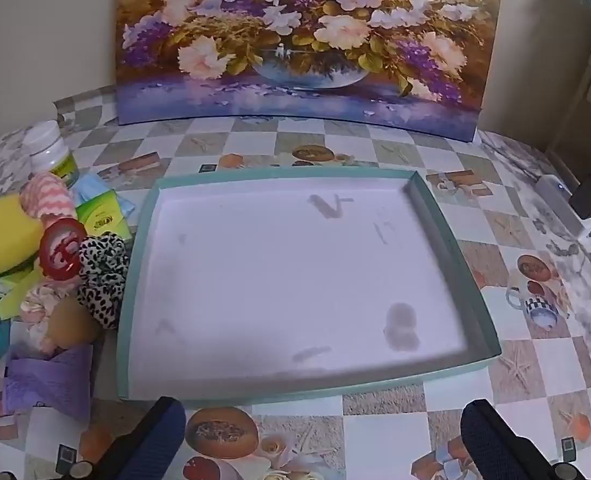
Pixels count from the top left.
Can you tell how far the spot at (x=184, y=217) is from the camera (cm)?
~33.2 cm.
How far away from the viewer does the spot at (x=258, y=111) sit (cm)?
~48.5 cm.
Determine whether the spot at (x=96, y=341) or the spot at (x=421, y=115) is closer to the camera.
The spot at (x=96, y=341).
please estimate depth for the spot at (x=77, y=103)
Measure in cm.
~49.7 cm.
